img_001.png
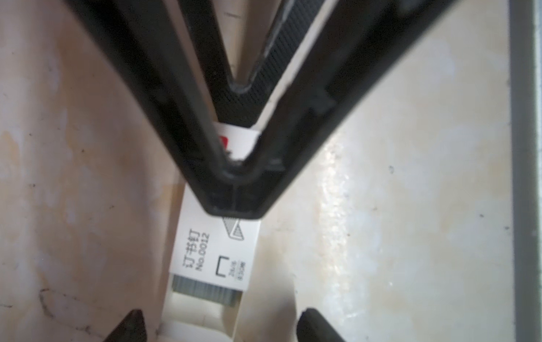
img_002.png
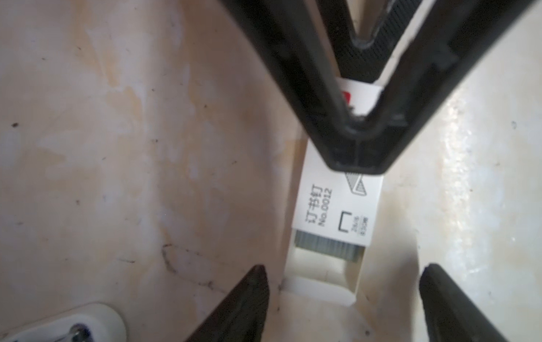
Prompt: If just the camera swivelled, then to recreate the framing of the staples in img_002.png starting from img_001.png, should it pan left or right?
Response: Left

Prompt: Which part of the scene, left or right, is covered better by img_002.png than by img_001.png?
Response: Left

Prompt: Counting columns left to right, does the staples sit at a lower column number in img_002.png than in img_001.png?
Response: No

